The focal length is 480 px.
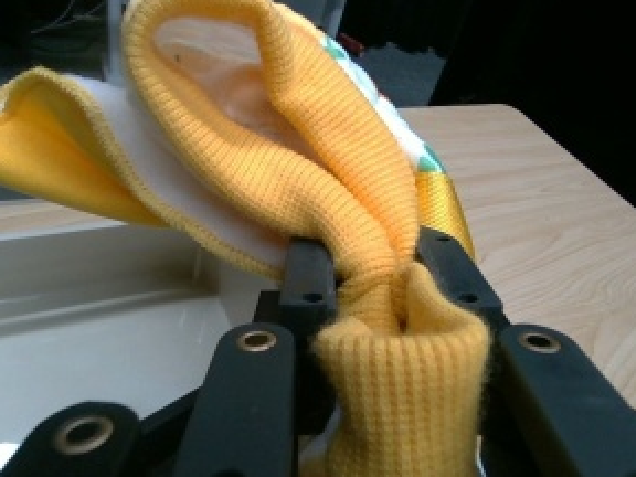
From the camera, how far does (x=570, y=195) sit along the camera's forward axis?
0.552 meters

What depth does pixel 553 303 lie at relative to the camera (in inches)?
16.24

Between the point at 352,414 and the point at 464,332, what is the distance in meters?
0.020

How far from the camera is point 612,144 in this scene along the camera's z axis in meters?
1.012

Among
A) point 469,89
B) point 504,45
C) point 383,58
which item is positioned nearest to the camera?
point 504,45

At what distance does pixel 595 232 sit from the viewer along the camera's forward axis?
508 millimetres

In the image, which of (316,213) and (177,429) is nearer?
(177,429)

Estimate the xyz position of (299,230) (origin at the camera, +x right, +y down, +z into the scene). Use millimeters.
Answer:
(-4, -2, 100)

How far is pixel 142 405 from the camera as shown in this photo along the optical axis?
26.0cm

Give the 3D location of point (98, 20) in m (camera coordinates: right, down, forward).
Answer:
(-0.779, -0.772, 1.699)

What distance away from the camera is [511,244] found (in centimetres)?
45.7

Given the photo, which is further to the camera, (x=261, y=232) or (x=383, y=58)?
(x=383, y=58)

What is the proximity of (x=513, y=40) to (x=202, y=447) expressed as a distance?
1417 mm

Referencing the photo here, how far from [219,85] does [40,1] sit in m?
1.884

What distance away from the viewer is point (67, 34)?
1.687m

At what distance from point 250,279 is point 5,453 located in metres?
0.146

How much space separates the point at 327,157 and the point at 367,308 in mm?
31

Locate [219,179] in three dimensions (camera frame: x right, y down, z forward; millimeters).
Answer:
(-20, -12, 97)

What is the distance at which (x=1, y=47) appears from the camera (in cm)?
158.8

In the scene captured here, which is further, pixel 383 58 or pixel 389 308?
pixel 383 58

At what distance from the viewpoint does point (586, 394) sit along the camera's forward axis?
0.195ft

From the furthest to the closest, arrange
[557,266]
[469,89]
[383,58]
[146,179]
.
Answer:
[383,58]
[469,89]
[557,266]
[146,179]

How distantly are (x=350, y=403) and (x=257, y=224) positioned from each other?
52 mm
